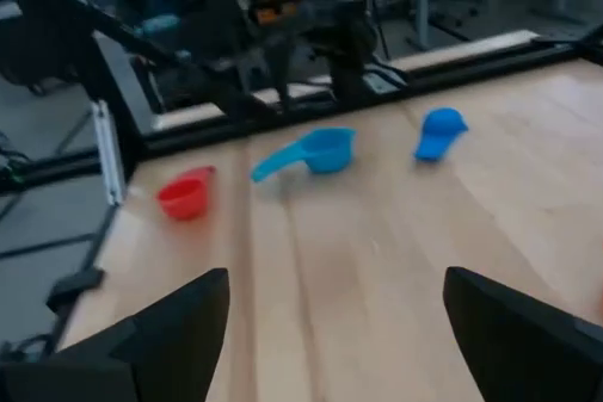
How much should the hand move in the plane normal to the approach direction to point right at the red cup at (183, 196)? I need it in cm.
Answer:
left by 15.2 centimetres, then down by 8.7 centimetres
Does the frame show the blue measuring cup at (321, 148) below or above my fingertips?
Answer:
above
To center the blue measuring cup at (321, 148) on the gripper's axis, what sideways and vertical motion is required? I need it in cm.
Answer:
right by 1.9 centimetres, then down by 3.6 centimetres
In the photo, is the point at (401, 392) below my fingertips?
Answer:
yes
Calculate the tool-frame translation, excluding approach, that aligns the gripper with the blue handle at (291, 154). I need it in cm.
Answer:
left by 1.9 centimetres, then down by 3.9 centimetres
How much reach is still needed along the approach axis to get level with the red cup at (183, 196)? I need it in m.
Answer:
approx. 0.356 metres
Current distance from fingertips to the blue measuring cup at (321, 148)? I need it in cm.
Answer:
approx. 39.6 centimetres
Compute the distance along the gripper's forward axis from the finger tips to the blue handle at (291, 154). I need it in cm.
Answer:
approx. 37.5 centimetres
